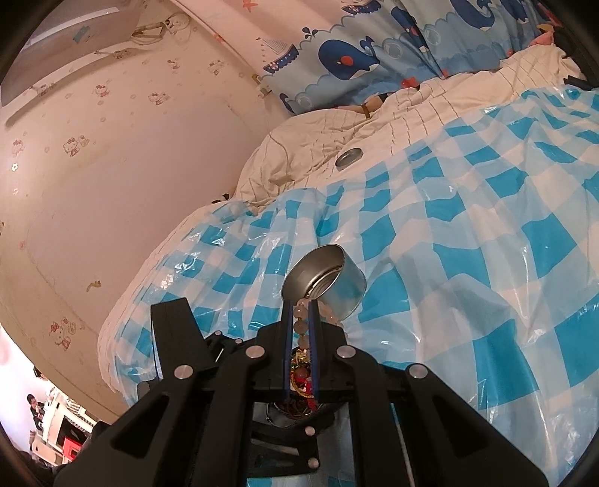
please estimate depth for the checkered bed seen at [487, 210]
18.9 cm
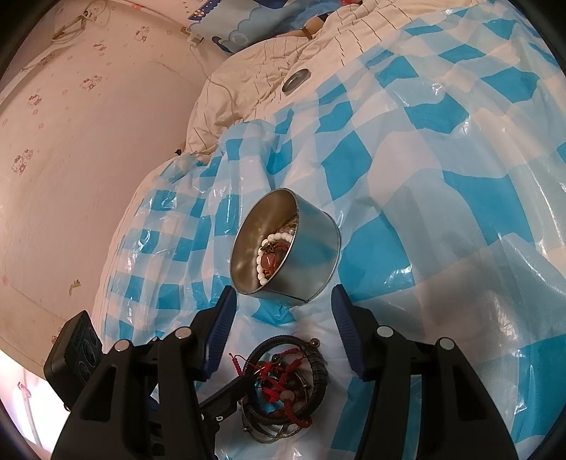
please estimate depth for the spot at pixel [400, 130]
13.8 cm
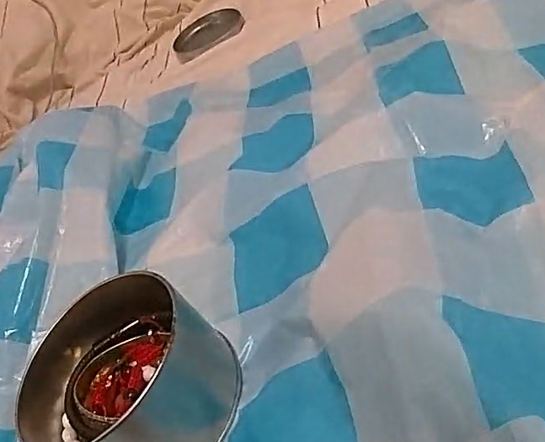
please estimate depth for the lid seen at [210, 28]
65.9 cm
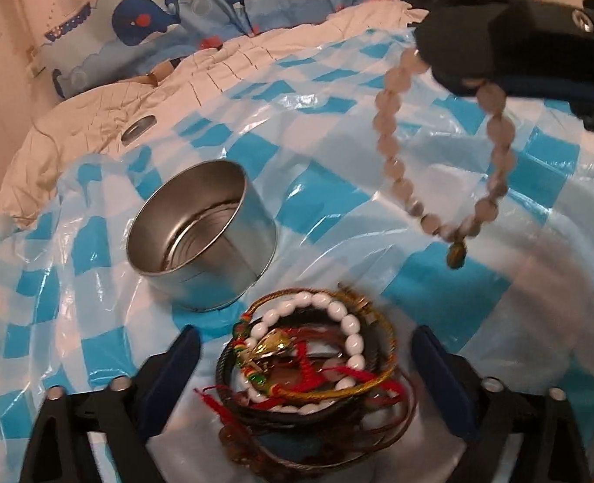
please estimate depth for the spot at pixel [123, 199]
23.1 cm
